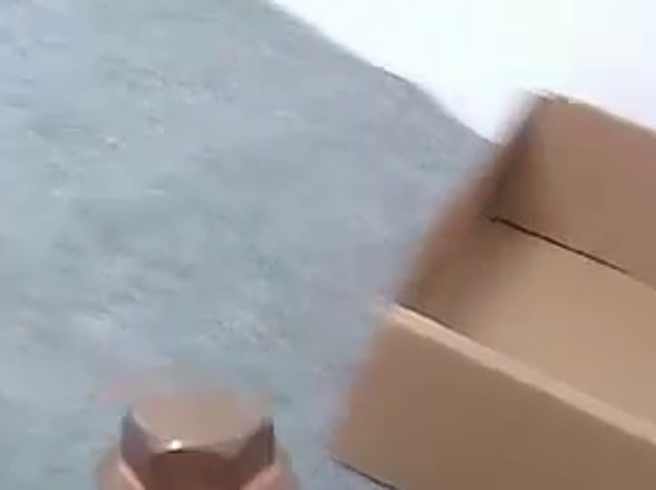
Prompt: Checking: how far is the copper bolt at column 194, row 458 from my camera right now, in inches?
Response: 4.4 in

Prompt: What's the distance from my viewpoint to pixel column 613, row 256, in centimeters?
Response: 47.7 cm

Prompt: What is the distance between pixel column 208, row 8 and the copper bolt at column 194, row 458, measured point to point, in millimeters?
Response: 502 mm

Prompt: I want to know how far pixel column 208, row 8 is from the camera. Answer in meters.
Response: 0.586 m

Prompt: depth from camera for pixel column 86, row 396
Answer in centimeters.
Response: 34.5 cm

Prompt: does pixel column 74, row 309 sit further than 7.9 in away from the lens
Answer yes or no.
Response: yes

